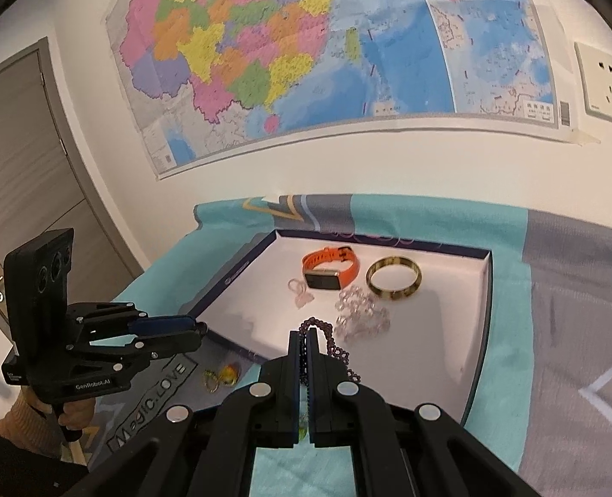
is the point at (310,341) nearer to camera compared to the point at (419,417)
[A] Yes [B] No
[B]
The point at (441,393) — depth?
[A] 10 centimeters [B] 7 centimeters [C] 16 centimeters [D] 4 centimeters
[C]
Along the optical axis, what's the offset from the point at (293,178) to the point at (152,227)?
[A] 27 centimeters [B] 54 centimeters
[B]
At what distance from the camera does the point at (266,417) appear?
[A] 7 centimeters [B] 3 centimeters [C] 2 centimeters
[A]
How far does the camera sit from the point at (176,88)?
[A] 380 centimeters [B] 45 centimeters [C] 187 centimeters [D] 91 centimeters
[B]
